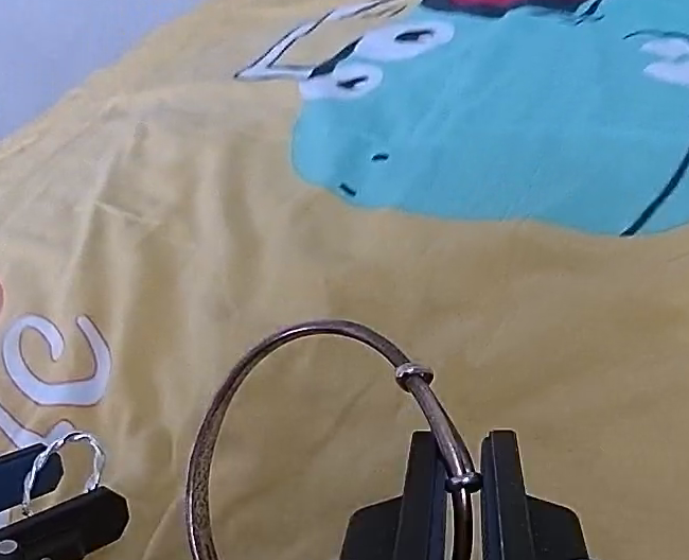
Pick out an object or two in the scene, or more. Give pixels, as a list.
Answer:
- larger bronze bangle (236, 462)

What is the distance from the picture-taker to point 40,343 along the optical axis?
0.363m

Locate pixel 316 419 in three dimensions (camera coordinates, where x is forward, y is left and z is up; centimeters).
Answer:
(26.4, 1.2, -5.7)

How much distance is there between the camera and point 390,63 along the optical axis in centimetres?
50.6

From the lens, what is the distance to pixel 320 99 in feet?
1.604

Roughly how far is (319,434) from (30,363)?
200 mm

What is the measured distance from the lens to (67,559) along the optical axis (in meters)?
0.167

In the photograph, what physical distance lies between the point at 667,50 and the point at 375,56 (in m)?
0.238

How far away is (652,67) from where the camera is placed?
38.6 centimetres

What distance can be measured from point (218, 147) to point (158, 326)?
182 millimetres

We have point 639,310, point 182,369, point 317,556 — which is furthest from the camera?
point 182,369

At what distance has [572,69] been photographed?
0.412 m

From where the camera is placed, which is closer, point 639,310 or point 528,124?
point 639,310

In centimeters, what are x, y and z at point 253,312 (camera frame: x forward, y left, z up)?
(32.3, 4.5, -1.6)

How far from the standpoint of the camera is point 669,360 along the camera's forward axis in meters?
0.219

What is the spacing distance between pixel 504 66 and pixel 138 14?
1.572 metres

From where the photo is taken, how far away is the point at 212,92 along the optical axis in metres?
0.577

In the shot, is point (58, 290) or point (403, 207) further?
point (58, 290)
